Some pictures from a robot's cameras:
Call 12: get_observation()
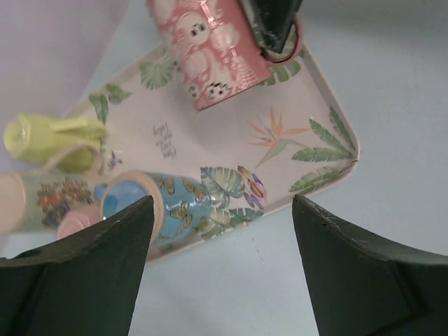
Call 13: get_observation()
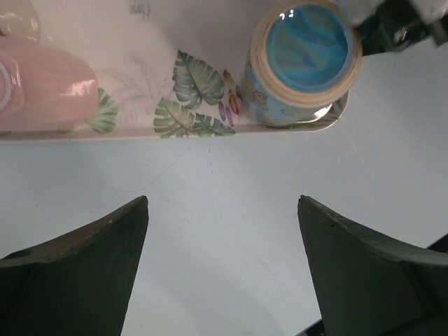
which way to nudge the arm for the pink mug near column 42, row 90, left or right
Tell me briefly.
Left, no doubt.
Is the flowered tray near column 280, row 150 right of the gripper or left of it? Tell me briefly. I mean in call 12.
right
